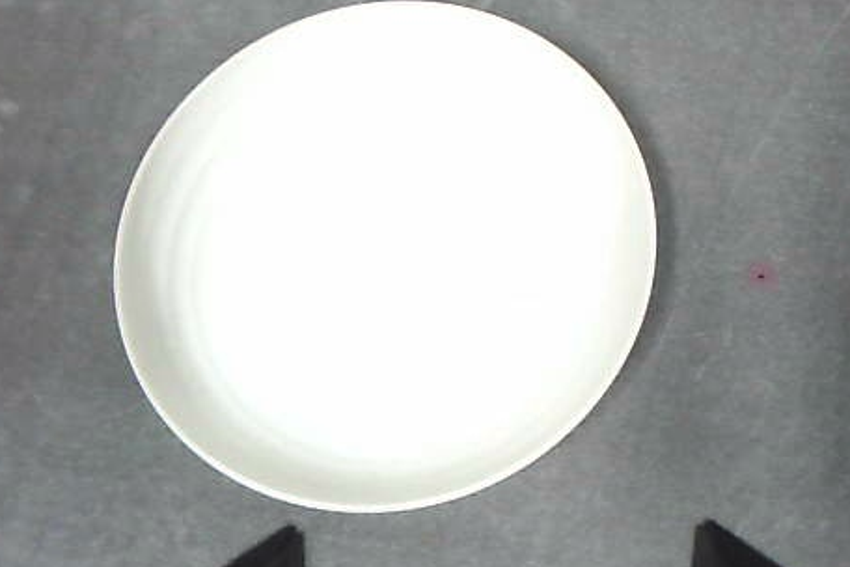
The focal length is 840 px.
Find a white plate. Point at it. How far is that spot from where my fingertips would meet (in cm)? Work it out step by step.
Where the fingertips would meet: at (502, 551), depth ~ 12.3 cm
White plate: at (388, 232), depth ~ 33.5 cm
Forward = object depth - fingertip depth = 33.5 - 12.3 = 21.2 cm
Right of the fingertips ~ -4.4 cm
Down from the fingertips ~ -7.7 cm
Straight-line distance = sqrt(forward**2 + right**2 + down**2) = sqrt(21.2**2 + (-4.4)**2 + (-7.7)**2) = 23.0 cm
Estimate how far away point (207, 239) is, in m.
0.334
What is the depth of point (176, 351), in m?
0.315
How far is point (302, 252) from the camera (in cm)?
33.7
